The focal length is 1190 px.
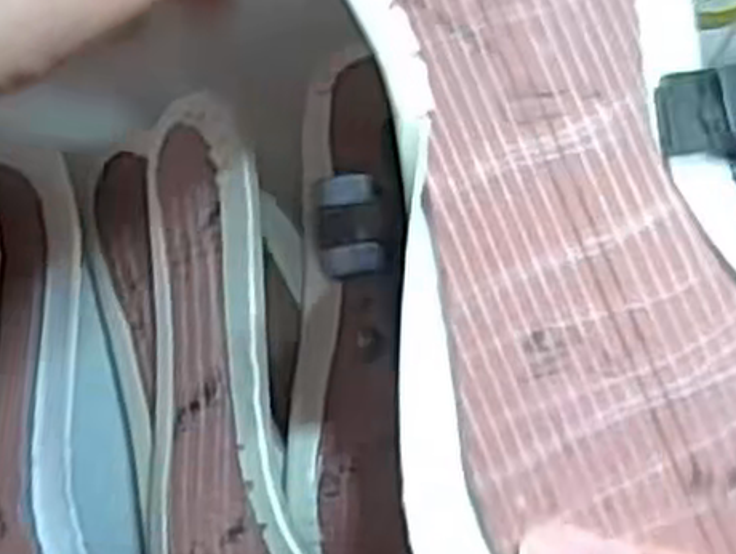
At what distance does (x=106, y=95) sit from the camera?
0.386 metres

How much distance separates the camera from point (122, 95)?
0.386m

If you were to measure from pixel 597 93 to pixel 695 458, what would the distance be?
6.2 cm

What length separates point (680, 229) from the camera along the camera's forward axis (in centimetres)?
19.7

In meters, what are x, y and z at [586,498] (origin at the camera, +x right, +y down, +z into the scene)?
(0.036, 0.036, 0.196)

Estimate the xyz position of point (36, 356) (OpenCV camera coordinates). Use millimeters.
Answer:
(-104, 24, 377)

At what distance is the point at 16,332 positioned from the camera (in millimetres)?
374

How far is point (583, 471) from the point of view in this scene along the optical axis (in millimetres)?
196

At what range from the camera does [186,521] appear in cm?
34.7

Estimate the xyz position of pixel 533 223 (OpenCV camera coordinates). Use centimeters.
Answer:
(2.8, -0.9, 20.0)

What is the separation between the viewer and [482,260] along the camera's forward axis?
0.658 feet

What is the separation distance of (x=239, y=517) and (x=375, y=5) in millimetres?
174

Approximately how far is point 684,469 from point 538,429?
24 millimetres

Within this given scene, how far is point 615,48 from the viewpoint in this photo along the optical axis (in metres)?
0.201

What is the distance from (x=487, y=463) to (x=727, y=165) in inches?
2.52

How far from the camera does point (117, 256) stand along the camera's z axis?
389mm

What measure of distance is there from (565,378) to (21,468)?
0.224 m

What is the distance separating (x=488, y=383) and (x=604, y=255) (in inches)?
1.13
